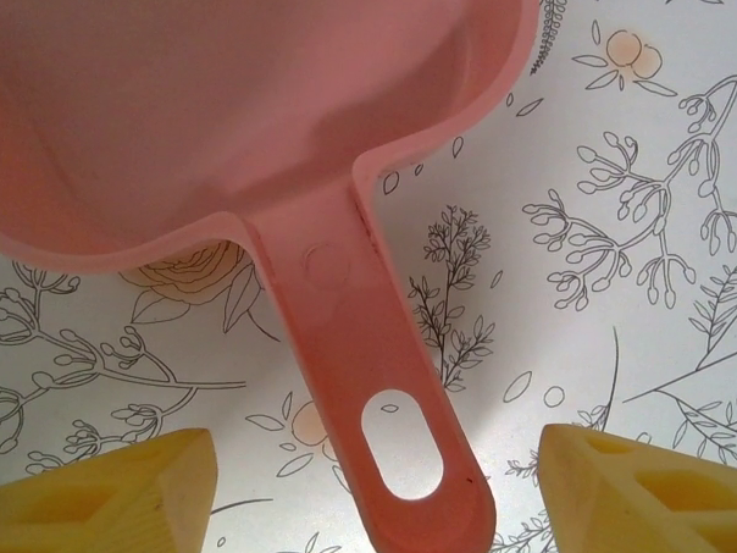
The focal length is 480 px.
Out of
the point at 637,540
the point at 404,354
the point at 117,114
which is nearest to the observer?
the point at 637,540

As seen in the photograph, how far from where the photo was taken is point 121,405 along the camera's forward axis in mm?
128

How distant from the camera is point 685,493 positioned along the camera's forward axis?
0.068m

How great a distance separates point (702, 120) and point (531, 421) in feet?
0.333

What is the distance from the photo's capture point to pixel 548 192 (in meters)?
0.135

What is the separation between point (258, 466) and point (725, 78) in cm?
17.5

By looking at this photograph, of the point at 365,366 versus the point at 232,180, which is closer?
the point at 365,366

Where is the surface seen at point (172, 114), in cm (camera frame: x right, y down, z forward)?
(-5.3, -4.4, 12.8)

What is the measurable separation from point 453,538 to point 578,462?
3.5 cm

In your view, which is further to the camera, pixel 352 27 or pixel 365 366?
pixel 352 27

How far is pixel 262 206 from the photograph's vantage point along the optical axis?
129 millimetres

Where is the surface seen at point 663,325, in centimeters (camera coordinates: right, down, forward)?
(8.6, 1.4, 13.8)

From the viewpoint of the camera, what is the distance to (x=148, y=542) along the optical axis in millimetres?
67

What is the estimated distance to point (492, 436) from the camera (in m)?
0.135

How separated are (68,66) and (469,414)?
0.475 feet

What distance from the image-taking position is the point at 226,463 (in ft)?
0.427

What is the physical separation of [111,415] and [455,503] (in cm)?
9.3

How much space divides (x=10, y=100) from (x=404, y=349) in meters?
0.122

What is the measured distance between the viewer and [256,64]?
0.423ft

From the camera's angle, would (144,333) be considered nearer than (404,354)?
No

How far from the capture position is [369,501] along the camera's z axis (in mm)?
98

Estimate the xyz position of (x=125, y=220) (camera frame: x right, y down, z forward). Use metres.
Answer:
(-0.066, -0.015, 0.127)

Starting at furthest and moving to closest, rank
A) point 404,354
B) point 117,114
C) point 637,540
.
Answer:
point 117,114
point 404,354
point 637,540
